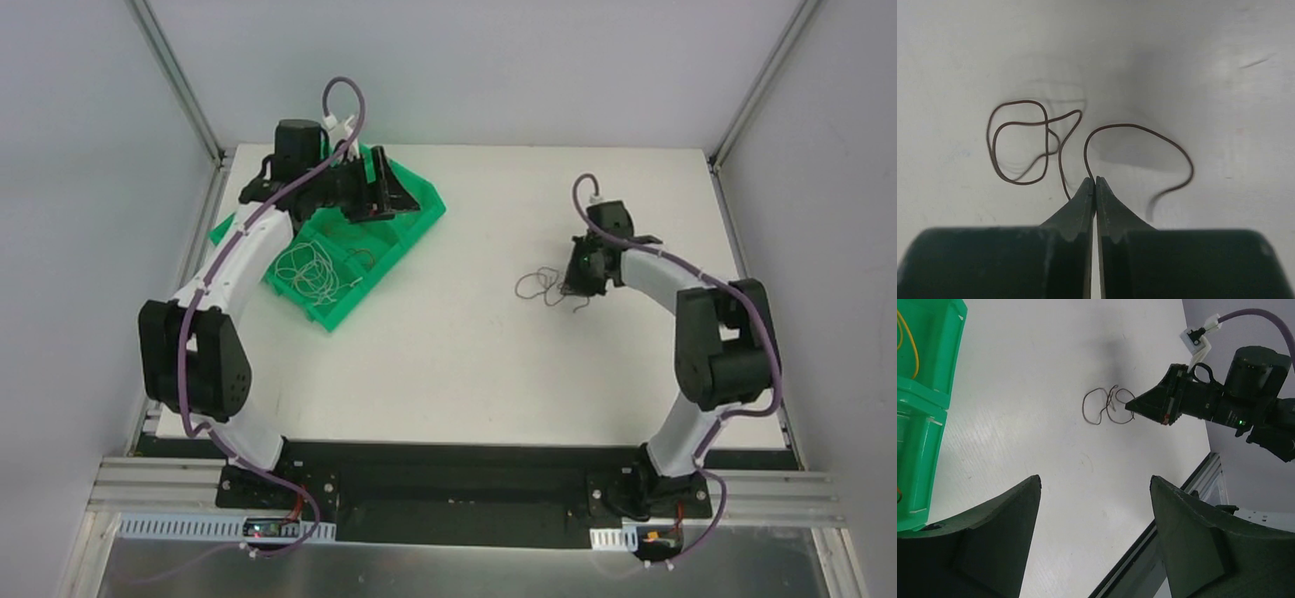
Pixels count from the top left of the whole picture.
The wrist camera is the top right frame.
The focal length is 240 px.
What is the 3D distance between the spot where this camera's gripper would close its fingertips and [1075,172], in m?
0.044

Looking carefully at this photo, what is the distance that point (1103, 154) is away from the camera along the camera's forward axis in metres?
0.179

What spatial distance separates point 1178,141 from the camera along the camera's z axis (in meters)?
0.162

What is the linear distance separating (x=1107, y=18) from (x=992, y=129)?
0.121 metres

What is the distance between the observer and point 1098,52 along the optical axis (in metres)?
0.155

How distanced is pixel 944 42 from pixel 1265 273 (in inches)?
8.74

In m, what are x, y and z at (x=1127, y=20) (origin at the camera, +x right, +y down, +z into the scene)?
(0.018, -0.078, 0.144)

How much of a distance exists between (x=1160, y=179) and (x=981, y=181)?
0.158 metres

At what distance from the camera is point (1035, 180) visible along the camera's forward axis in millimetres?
204

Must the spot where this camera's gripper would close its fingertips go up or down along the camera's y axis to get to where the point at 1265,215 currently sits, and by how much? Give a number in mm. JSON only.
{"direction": "down", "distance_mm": 26}

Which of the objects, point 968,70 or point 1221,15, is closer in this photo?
point 1221,15

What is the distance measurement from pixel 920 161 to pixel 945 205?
0.168 ft

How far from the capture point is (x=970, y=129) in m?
0.202

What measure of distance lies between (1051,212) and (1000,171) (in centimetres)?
5.8

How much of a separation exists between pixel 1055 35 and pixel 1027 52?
0.024 m

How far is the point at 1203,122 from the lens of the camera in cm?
15.4

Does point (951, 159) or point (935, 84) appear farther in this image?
point (951, 159)

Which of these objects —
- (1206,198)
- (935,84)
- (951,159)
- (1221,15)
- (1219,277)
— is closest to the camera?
(1219,277)

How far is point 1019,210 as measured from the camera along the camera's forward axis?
22.1cm

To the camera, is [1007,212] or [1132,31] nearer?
[1132,31]

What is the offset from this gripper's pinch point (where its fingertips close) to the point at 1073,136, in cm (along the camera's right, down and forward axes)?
(-1.6, -2.8, 3.1)

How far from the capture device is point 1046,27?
15.7 cm

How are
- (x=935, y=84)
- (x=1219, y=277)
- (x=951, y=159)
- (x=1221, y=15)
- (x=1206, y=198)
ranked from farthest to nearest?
(x=951, y=159) → (x=935, y=84) → (x=1206, y=198) → (x=1221, y=15) → (x=1219, y=277)

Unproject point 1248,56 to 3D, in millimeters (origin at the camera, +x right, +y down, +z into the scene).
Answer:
(86, -54, 136)

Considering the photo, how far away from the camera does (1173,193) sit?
0.176m

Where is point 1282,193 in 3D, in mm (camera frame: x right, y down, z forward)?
(123, 28, 158)

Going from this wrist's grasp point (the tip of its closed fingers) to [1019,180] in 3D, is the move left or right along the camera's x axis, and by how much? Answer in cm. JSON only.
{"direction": "left", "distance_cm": 6.4}
